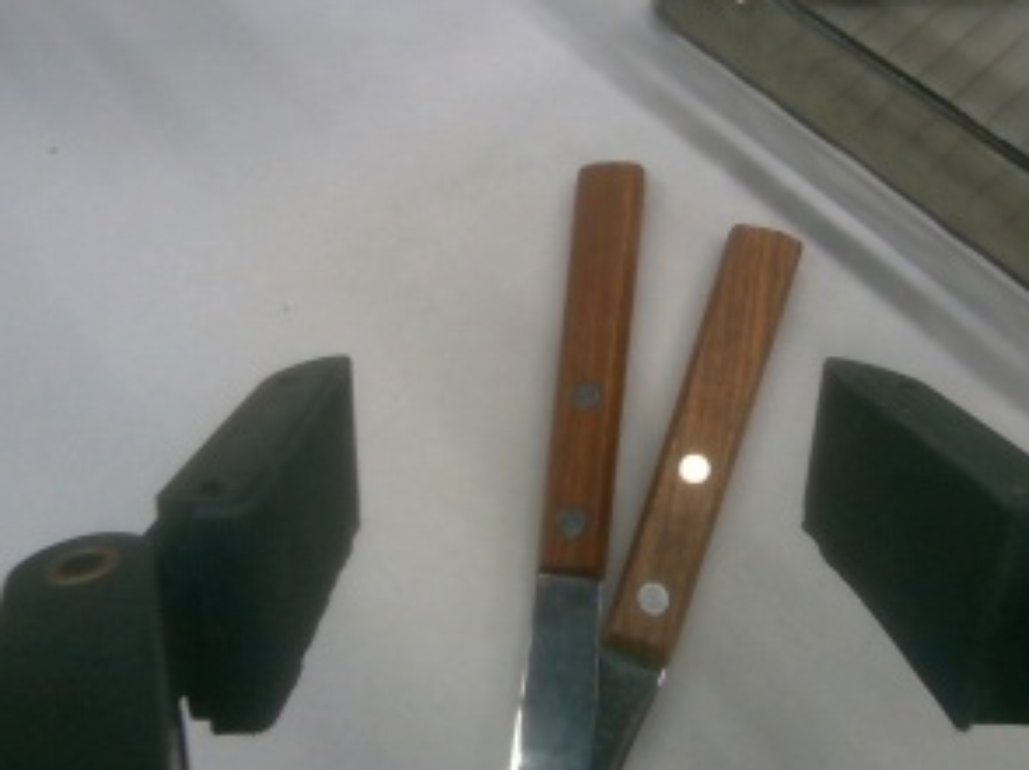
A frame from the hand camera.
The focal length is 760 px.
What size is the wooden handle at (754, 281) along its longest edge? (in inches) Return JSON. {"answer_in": 3.8}
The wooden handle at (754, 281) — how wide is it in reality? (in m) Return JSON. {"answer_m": 0.013}
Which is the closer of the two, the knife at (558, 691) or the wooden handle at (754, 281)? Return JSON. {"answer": "knife"}
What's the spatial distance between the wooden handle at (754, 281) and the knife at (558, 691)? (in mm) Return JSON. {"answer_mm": 94}
